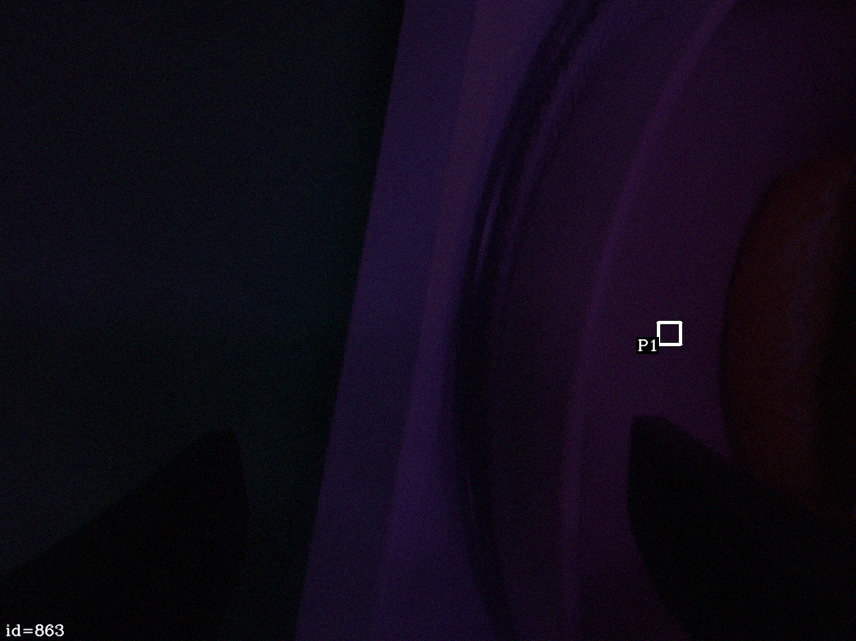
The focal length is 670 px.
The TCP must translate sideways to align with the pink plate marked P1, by 6.0 centimetres to the right.
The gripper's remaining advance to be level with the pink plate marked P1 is 4.8 centimetres.
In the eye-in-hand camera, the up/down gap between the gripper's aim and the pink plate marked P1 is 0.5 centimetres up.
